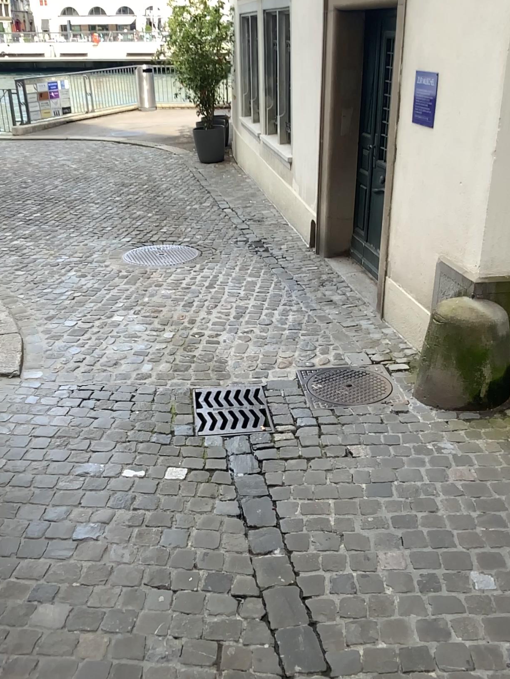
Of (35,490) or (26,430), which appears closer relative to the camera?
(35,490)

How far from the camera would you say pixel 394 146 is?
13.0ft

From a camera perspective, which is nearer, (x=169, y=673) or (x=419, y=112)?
(x=169, y=673)

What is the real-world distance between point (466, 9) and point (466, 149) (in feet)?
2.07

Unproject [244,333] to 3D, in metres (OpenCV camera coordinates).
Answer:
(-0.07, -0.04, 4.32)

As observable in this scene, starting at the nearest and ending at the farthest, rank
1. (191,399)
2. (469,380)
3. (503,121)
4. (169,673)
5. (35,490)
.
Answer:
(169,673), (35,490), (503,121), (469,380), (191,399)

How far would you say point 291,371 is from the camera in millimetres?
3816

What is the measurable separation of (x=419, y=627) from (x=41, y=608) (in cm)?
115

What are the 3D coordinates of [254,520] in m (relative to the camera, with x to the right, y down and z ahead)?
(0.00, 0.69, 2.50)

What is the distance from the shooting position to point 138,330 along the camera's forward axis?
434cm

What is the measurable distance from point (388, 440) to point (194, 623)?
135 centimetres

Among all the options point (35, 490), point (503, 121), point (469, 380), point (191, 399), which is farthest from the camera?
point (191, 399)

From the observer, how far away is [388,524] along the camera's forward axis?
7.99ft

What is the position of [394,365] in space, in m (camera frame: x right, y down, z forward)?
(0.81, 0.15, 3.84)

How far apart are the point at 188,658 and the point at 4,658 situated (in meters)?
0.51

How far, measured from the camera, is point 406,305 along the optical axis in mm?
4132

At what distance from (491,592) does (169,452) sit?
4.83ft

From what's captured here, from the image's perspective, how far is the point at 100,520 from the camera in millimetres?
2487

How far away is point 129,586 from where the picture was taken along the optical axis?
216cm

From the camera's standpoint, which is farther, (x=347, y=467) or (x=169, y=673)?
(x=347, y=467)

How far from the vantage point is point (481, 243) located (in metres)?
3.26

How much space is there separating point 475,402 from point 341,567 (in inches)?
54.2

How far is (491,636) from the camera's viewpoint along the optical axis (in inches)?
75.0
